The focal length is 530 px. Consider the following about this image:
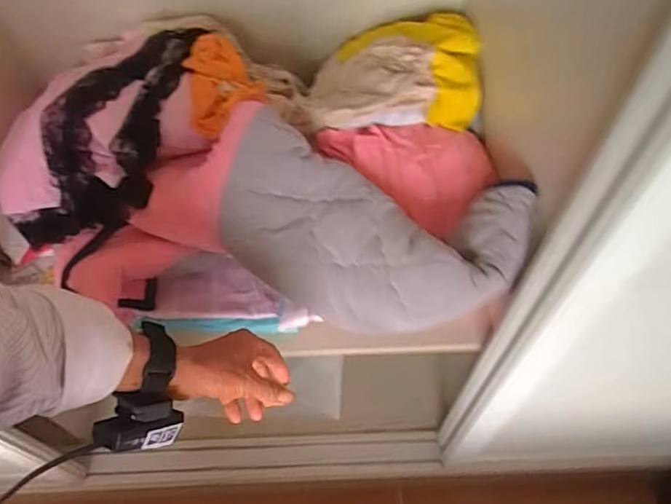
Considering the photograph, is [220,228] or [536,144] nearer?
[220,228]

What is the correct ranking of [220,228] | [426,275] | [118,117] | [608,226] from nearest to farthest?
[608,226], [426,275], [220,228], [118,117]

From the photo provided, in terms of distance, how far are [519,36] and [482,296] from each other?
0.510 metres

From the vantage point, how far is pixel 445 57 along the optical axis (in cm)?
78.2

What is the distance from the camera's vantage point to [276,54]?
3.398 ft

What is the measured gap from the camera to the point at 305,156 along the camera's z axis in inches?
26.19

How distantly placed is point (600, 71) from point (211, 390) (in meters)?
0.661

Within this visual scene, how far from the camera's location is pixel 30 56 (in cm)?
90.5

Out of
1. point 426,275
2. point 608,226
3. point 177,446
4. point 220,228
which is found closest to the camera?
point 608,226

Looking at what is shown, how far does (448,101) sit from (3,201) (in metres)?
0.656

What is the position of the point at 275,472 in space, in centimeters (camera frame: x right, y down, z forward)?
(-12.6, 46.3, 110.9)

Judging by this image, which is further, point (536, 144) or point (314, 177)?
point (536, 144)

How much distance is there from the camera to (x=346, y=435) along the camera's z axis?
3.745 ft

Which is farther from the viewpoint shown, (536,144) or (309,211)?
(536,144)

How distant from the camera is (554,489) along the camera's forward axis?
3.745 ft

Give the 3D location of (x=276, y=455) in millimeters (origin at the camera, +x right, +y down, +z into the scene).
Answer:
(-124, 432, 1121)

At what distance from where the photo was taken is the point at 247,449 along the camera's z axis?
1128mm

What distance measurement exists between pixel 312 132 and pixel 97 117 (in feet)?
0.966

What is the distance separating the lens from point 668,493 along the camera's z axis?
42.08 inches

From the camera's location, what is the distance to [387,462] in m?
1.106

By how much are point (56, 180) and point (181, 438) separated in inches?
25.98

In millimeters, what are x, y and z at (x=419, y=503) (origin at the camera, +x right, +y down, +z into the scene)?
(179, 535, 1123)

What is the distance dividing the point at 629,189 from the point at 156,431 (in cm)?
42.2
